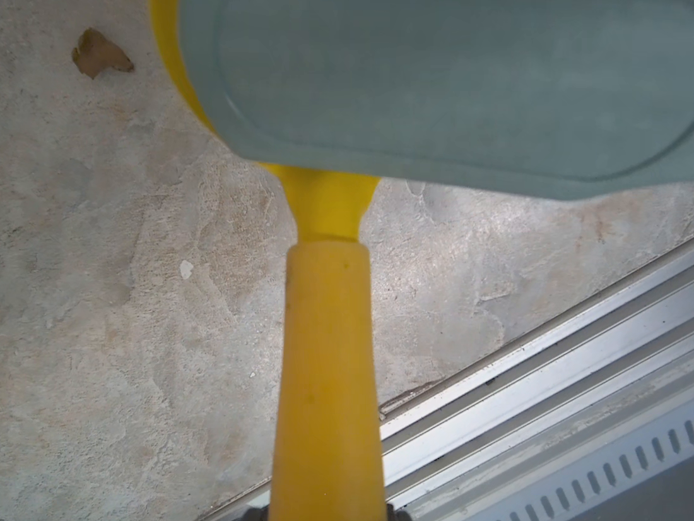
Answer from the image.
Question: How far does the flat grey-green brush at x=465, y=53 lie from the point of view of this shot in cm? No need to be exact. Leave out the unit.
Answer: 7

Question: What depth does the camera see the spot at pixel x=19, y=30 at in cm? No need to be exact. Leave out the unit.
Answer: 18

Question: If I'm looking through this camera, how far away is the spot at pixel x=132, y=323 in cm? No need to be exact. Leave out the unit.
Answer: 22

